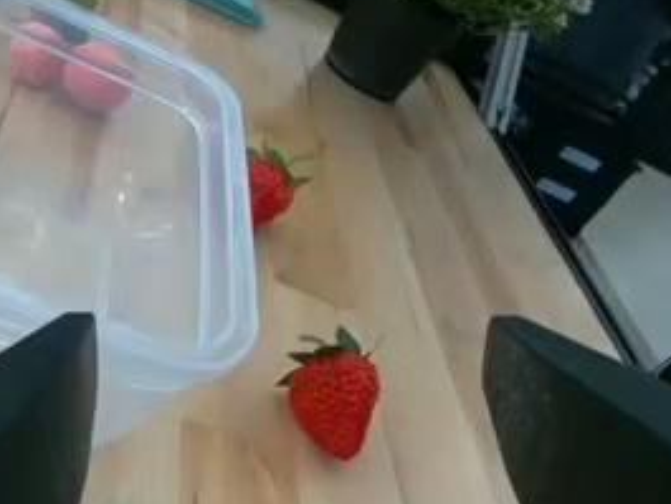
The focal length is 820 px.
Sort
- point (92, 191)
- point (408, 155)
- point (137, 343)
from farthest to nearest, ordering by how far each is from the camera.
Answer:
1. point (408, 155)
2. point (92, 191)
3. point (137, 343)

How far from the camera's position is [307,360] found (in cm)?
30.7

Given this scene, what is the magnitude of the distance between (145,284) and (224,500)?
7.8 cm

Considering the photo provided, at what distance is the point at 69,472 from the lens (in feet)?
0.29

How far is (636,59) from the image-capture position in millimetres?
873

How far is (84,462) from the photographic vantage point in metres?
0.10

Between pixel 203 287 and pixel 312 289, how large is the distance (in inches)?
5.73

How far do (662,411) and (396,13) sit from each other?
1.645 feet

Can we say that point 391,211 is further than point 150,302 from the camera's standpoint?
Yes

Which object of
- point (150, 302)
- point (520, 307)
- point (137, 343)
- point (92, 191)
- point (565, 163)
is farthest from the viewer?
point (565, 163)

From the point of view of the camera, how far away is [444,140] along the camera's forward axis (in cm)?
63.2

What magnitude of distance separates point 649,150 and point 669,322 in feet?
6.51

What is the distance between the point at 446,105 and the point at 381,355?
1.231ft

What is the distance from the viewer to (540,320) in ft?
1.60

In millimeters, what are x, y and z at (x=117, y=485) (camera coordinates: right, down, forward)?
(-66, 70, 244)

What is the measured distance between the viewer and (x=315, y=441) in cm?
30.7

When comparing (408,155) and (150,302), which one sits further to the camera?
(408,155)

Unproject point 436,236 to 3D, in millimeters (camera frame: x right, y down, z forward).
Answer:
(57, -9, 497)

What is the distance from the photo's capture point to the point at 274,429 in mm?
300

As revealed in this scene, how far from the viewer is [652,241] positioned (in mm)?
3135

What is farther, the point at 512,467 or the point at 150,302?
the point at 150,302

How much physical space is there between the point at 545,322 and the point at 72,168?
28.5cm

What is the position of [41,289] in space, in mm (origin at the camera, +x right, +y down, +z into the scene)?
(-105, 14, 283)
